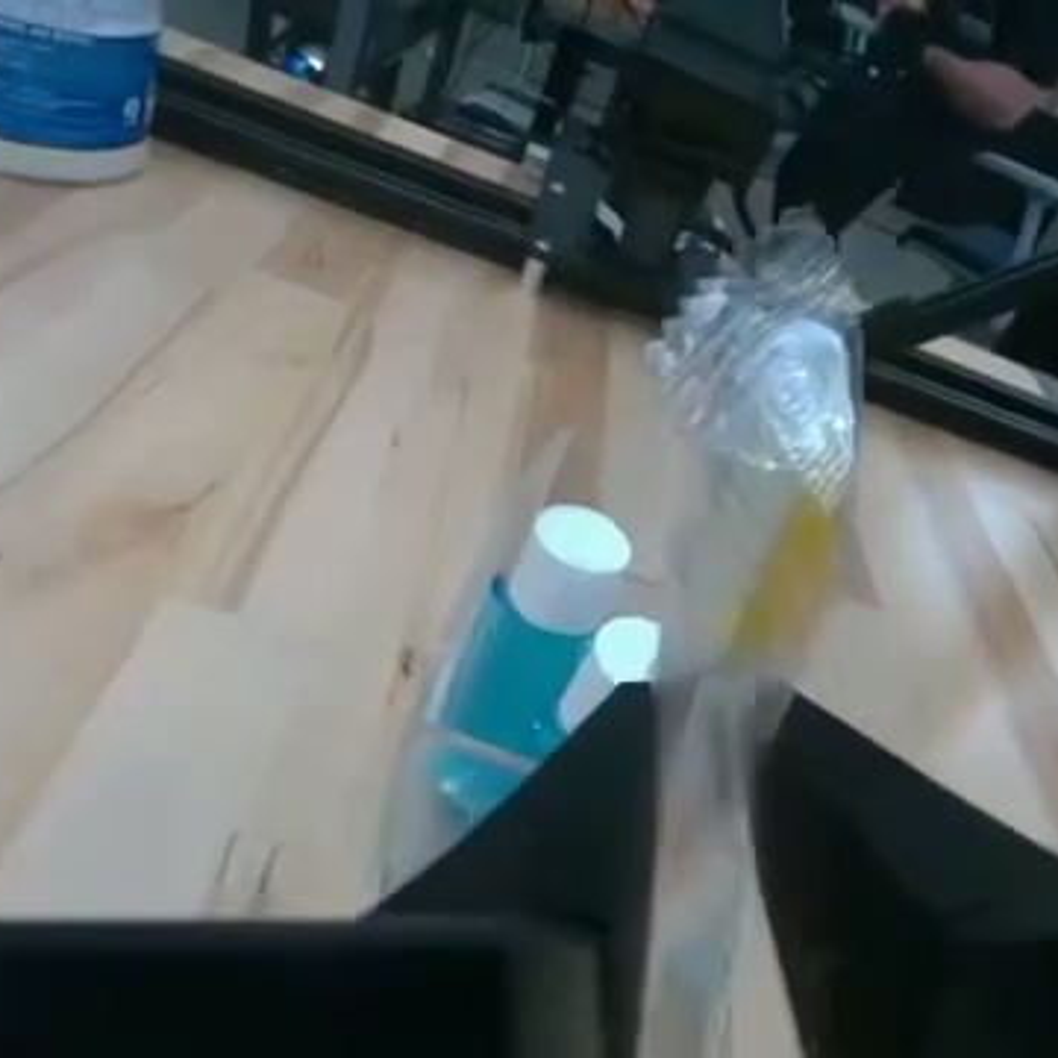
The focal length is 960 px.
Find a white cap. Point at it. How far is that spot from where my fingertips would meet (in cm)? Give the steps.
Where the fingertips would meet: at (708, 704), depth ~ 11.0 cm
White cap: at (577, 553), depth ~ 21.0 cm
Forward = object depth - fingertip depth = 21.0 - 11.0 = 10.0 cm
Right of the fingertips ~ -1.9 cm
Down from the fingertips ~ -1.6 cm
Straight-line distance = sqrt(forward**2 + right**2 + down**2) = sqrt(10.0**2 + (-1.9)**2 + (-1.6)**2) = 10.3 cm
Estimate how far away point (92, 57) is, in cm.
40.4
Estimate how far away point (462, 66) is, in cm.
285.4
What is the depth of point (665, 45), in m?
0.472
